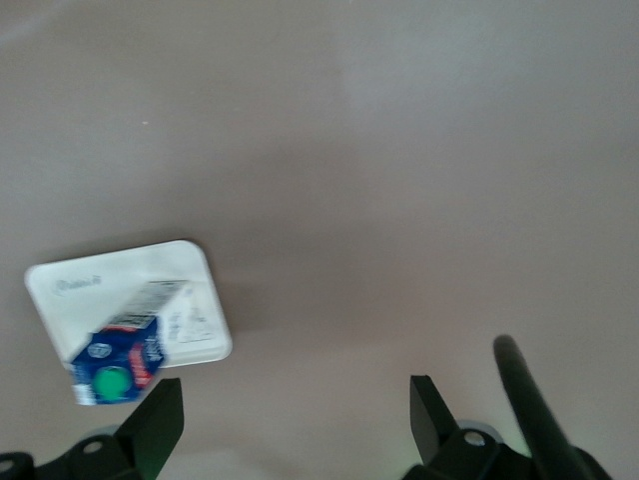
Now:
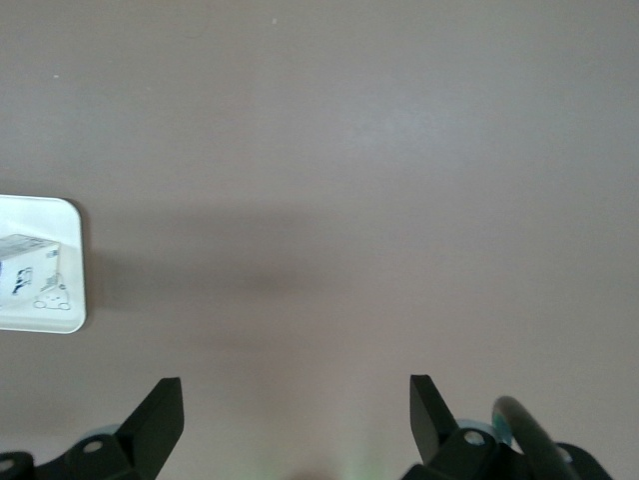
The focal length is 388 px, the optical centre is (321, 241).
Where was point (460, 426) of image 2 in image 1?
on the gripper
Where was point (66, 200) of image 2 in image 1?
[185, 240]
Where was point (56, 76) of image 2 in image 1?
[145, 123]
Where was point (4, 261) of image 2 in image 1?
[158, 313]
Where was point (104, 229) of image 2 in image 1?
[227, 258]
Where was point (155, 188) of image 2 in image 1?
[266, 207]
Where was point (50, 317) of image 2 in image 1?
[198, 348]
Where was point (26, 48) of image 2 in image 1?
[112, 104]
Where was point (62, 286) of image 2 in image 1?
[203, 319]
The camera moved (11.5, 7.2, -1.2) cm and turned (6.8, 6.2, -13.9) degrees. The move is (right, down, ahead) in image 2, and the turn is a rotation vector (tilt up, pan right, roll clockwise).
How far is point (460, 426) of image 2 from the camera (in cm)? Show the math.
Same point in image 1: it moves with the camera, so can't triangulate
Estimated depth: about 11.3 cm
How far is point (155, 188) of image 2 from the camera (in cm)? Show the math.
Same point in image 1: (266, 207)
Lens distortion: small
Without the rotation = (266, 207) rotated by (-6.8, -6.2, 13.9) degrees = (228, 235)
Disparity in x = 228 - 155 = 73 px
Pixels from centre = 228 - 321 = -93 px
Depth = (focal length * move right - pixels from centre * move ahead) / disparity = (388 * 11.5 - (-93) * (-1.2)) / 73 = (4462 - 111.6) / 73 = 4350.4 / 73 = 59.6 cm
